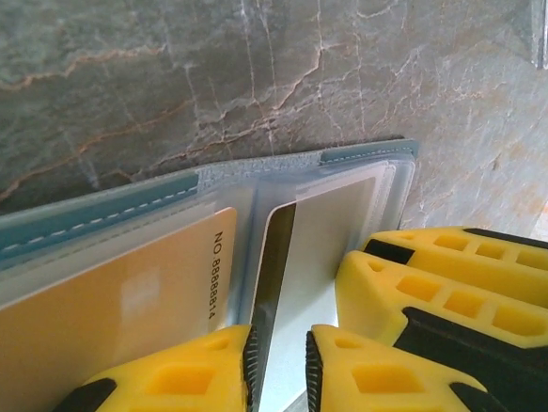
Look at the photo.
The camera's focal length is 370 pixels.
Give an estimate of the distance between the spot at x=272, y=108 and the grey card at x=330, y=227.
Around 4.3 cm, point to point.
How far away does the tan card at x=103, y=307 sit from the point where this was shot?
Maybe 6.6 cm.
Using depth, how far is the spot at x=467, y=189 from the tan card at x=103, y=307?
Somewhere around 22.1 cm.
